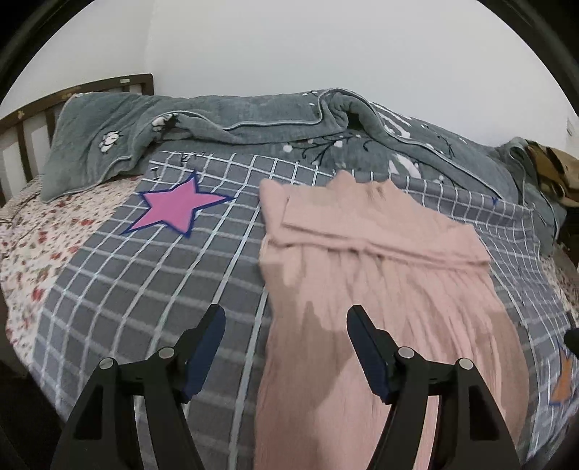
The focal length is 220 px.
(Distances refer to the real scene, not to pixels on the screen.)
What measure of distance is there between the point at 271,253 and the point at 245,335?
103mm

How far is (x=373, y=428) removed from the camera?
11.5 centimetres

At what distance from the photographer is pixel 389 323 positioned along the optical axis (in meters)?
0.180

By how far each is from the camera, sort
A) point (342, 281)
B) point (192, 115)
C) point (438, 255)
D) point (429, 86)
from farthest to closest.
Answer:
1. point (429, 86)
2. point (192, 115)
3. point (438, 255)
4. point (342, 281)

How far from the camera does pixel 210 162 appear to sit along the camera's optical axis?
38.7 cm

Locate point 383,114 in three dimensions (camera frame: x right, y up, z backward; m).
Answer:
(0.271, 0.385, -0.493)

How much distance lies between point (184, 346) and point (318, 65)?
0.899m

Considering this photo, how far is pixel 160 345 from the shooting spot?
155 millimetres

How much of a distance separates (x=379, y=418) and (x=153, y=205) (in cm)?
40.5

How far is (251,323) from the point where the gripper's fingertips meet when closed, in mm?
68

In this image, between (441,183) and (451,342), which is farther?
(441,183)

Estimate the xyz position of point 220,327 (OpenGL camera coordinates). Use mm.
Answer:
(-33, -38, -103)

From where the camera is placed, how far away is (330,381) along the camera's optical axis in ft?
0.473

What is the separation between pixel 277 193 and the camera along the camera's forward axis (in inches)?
12.42

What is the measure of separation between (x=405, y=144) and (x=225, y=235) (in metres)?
0.448

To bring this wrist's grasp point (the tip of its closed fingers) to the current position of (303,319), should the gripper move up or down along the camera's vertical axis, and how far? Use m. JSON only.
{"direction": "down", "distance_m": 0.022}

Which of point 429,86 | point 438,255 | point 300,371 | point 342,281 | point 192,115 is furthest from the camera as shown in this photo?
point 429,86

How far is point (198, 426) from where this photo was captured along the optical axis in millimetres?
119

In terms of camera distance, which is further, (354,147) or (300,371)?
(354,147)

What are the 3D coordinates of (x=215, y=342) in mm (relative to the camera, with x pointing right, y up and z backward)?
(-33, -42, -93)

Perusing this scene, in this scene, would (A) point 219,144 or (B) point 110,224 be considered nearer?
(B) point 110,224

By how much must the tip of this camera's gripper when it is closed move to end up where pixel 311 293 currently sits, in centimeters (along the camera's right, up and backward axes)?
(2.4, -0.4, -7.3)

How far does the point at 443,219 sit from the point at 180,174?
0.537m

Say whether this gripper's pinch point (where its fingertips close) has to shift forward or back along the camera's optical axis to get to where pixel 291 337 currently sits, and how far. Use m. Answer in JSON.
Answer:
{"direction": "forward", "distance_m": 0.036}

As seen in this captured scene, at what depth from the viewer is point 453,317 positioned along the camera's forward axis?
18.4 centimetres

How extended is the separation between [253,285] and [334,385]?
0.122 metres

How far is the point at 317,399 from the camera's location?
134 millimetres
